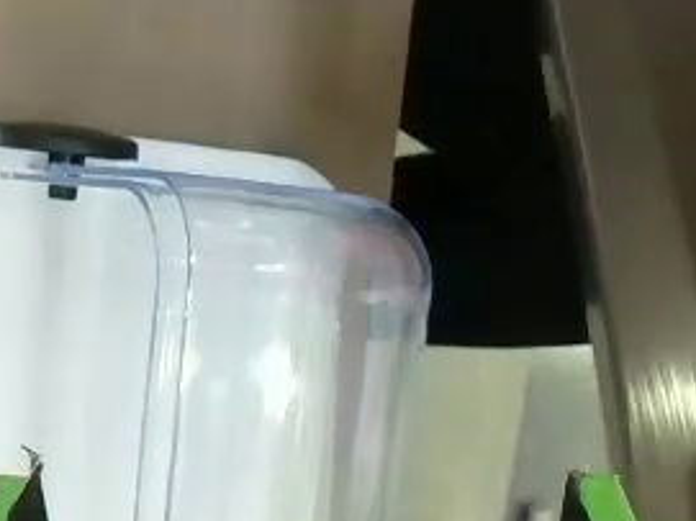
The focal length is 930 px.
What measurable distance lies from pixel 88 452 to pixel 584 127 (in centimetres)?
26.3

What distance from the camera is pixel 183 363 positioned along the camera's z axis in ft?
1.396

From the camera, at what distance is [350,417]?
1.533 feet

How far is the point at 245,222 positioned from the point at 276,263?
27mm

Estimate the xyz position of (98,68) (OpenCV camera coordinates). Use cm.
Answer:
(-10.9, -8.5, 39.2)

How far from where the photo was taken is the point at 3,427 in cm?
37.9

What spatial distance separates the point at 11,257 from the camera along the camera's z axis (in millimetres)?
373

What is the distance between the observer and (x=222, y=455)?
442 millimetres

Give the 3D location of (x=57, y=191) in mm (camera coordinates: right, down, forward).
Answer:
(-109, -26, 337)

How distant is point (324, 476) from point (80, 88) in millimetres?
227

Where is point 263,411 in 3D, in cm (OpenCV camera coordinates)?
(-4.1, 7.5, 45.2)

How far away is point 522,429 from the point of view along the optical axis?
1840 millimetres

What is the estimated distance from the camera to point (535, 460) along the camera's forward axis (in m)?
1.877

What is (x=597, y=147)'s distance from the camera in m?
0.272

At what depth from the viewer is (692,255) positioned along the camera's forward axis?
0.972ft

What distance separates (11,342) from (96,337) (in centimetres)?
3.9
